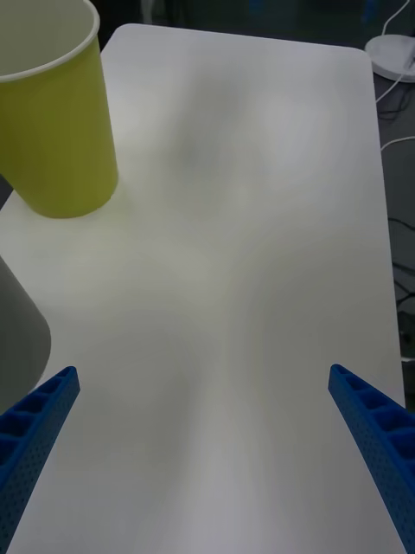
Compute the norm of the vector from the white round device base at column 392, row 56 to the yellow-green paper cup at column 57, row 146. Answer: roughly 238.6 centimeters
